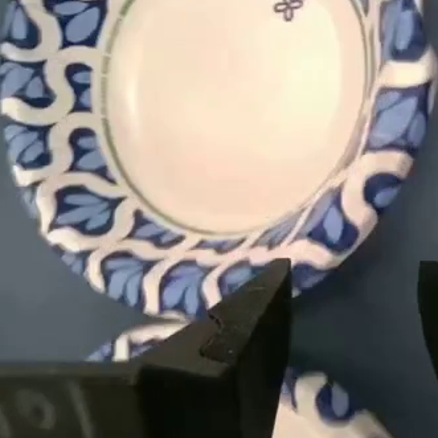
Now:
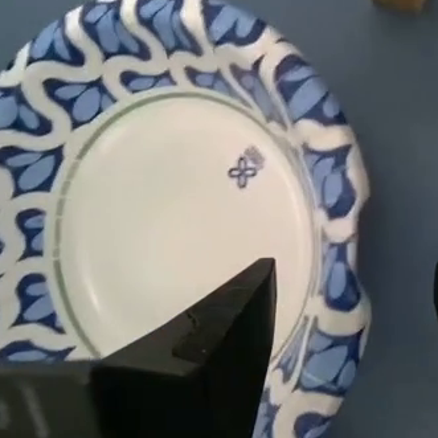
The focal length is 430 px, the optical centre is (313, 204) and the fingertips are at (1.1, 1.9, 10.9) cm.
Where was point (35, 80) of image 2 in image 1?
out of view
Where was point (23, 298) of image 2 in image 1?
[75, 148]
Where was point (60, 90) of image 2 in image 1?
out of view
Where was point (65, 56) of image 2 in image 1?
out of view
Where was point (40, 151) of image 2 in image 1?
[85, 0]
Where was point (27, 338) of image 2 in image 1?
[80, 183]
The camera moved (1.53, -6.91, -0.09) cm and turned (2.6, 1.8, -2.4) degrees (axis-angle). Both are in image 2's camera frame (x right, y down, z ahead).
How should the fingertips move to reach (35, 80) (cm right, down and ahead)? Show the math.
In image 1: out of view, so can't triangulate
Depth by eye ≈ 17.2 cm
Right of the camera ≈ -11.3 cm
Down from the camera ≈ -5.0 cm
From the fingertips = (right, down, depth) - fingertips = (-11.3, -5.0, 17.2) - (1.1, 1.9, 10.9) = (-12.4, -6.9, 6.3) cm
Between the fingers? no
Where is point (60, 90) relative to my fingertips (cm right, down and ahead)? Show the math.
In image 1: out of view, so can't triangulate
Depth by eye ≈ 17.7 cm
Right of the camera ≈ -10.6 cm
Down from the camera ≈ -4.7 cm
From the fingertips = (right, down, depth) - fingertips = (-10.6, -4.7, 17.7) - (1.1, 1.9, 10.9) = (-11.7, -6.6, 6.8) cm
Between the fingers? no
